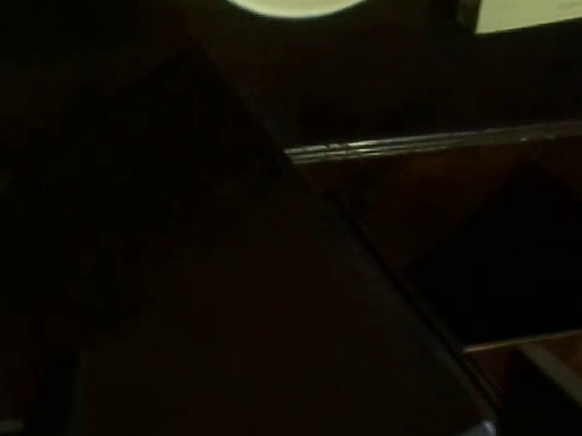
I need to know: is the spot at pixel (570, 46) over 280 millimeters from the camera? Yep.
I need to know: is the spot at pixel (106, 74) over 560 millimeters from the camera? Nope.
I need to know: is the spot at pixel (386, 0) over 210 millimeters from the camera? Yep.
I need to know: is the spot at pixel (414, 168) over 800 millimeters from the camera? Nope.
